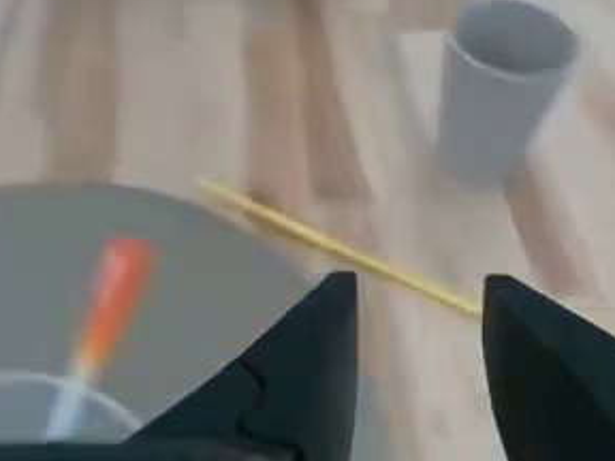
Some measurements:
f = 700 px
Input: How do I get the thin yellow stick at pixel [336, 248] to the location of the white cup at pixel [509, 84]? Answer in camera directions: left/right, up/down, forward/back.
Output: right: 10.2 centimeters, up: 9.8 centimeters, back: 2.1 centimeters
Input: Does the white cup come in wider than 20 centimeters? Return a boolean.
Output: false
